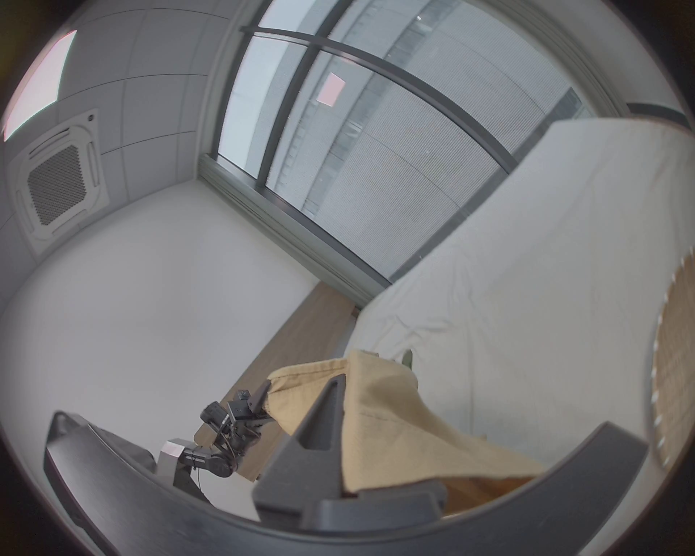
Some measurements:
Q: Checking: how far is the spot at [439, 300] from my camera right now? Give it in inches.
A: About 29.0 inches.
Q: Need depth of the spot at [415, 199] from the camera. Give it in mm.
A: About 1347 millimetres.
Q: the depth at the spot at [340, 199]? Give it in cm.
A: About 159.4 centimetres.
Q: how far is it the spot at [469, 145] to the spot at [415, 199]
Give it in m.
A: About 0.570 metres.
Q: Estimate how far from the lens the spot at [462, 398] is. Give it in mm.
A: About 351 millimetres.
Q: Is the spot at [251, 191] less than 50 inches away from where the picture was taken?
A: No.
